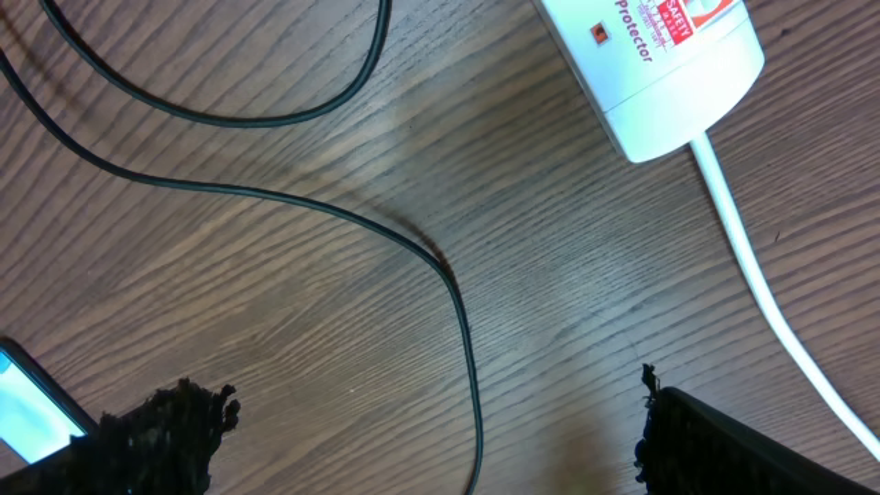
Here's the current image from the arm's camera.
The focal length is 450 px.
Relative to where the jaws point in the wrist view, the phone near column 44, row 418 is 0.180m down.
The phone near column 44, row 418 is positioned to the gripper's left.
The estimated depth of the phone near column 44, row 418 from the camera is 0.325m.
